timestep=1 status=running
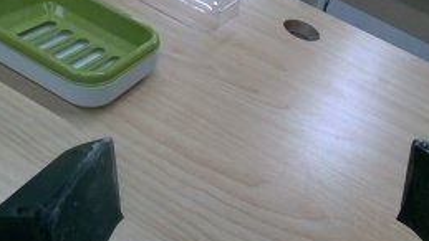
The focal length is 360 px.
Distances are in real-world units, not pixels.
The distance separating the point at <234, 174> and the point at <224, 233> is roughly 5.0 centimetres.
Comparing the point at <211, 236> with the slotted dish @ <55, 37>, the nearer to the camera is the point at <211, 236>.
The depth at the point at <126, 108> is 28.8 centimetres.
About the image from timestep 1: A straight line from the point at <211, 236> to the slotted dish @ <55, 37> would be 21.6 centimetres long.
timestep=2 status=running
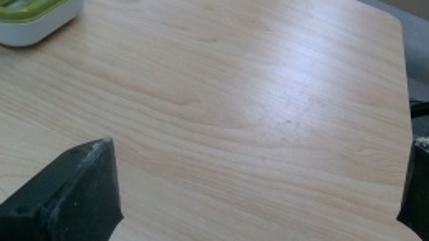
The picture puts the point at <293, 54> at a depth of 38.3 centimetres.
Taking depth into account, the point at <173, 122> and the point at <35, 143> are 9.3 centimetres apart.
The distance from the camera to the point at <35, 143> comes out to 24.0 centimetres.
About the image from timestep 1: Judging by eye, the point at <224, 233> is 22.5 centimetres from the camera.
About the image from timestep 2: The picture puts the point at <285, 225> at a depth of 23.2 centimetres.
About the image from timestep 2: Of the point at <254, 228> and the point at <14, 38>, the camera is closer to the point at <254, 228>.
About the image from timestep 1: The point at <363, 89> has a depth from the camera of 38.9 centimetres.
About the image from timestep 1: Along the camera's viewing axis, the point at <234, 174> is 26.2 centimetres out.
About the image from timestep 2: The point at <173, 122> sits 27.7 centimetres from the camera.
